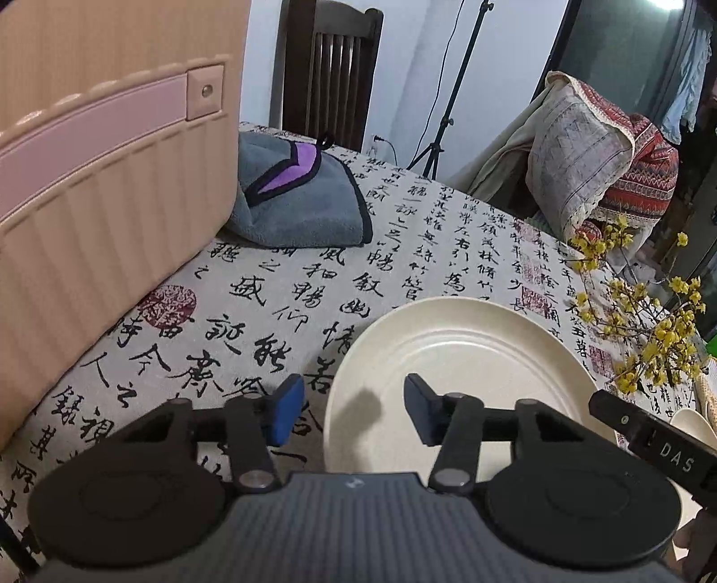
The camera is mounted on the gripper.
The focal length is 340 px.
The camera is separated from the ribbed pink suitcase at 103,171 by 11.2 centimetres.
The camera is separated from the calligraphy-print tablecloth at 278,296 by 22.7 centimetres.
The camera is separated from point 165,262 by 18.7 centimetres.
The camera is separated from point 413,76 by 127.8 centimetres.
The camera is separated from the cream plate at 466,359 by 21.9 centimetres.
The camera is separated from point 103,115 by 9.6 centimetres.
